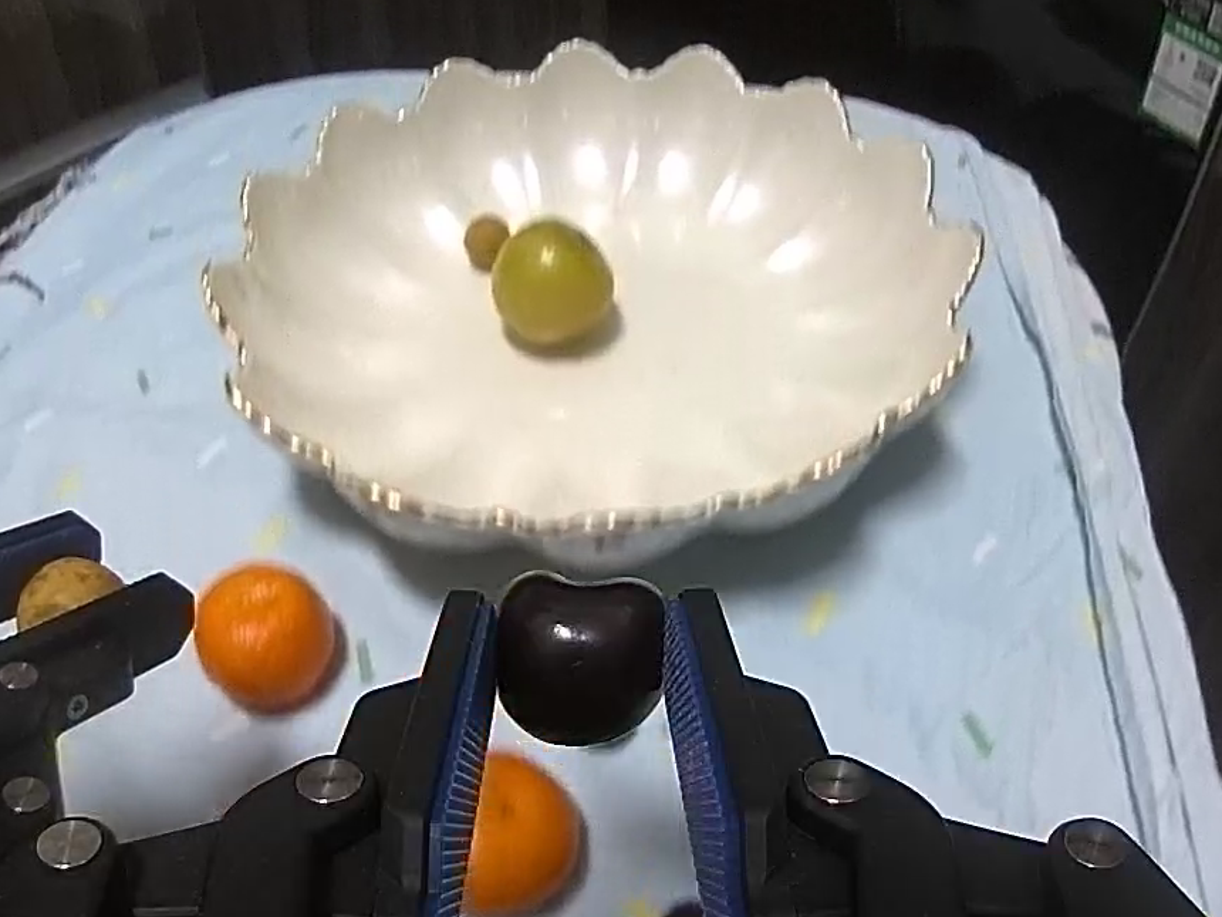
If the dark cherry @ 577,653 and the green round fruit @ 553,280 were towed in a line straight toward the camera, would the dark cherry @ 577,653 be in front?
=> Yes.
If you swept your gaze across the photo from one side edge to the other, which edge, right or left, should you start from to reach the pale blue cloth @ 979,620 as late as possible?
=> Left.
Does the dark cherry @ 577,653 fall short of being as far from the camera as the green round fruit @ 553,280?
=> Yes.
